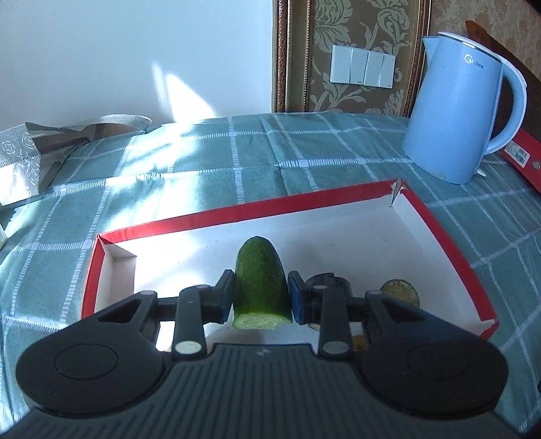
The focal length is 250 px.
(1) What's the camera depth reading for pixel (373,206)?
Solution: 10.1 in
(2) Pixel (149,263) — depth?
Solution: 8.3 in
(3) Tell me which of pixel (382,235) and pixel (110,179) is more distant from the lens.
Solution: Pixel (110,179)
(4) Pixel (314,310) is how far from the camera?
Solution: 4.0 in
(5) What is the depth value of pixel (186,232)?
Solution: 8.7 in
